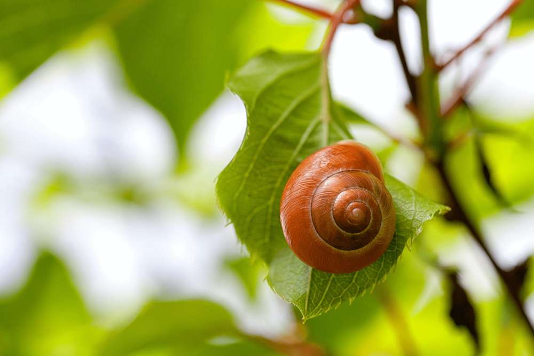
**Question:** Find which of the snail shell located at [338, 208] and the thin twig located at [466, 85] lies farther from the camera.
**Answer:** the thin twig

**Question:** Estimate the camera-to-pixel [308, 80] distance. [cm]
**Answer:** 15.5 centimeters

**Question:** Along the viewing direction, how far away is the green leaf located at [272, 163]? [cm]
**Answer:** 14.3 centimeters

